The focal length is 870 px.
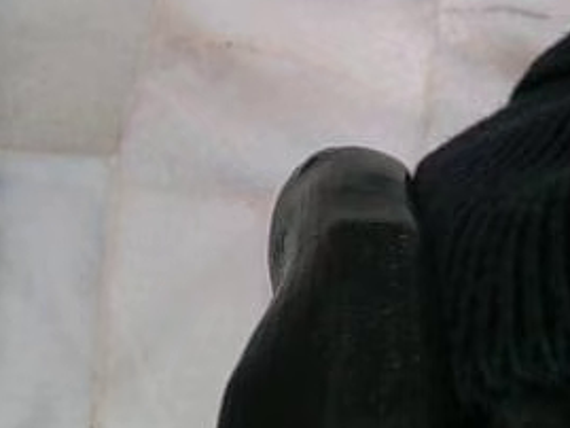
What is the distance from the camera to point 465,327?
0.064m

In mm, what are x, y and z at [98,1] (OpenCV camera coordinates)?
(-181, -208, 844)

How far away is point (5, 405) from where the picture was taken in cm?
75.4

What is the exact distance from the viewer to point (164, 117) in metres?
0.800

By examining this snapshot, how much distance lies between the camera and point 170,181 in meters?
0.783

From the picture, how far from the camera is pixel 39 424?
746 millimetres

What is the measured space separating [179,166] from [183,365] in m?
0.174

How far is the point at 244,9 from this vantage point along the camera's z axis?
81.8 centimetres

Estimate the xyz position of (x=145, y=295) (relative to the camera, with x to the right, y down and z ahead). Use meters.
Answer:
(-0.118, 0.068, 0.760)

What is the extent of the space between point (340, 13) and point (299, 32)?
0.139ft

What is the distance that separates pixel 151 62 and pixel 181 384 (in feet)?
0.973

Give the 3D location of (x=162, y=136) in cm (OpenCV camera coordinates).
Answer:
(-11.0, -7.1, 79.6)

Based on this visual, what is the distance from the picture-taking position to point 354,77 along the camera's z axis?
783 mm

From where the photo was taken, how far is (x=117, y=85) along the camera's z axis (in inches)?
32.15

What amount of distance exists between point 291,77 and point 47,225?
254 millimetres

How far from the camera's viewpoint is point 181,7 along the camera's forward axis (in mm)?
829

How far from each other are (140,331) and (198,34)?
27.8cm
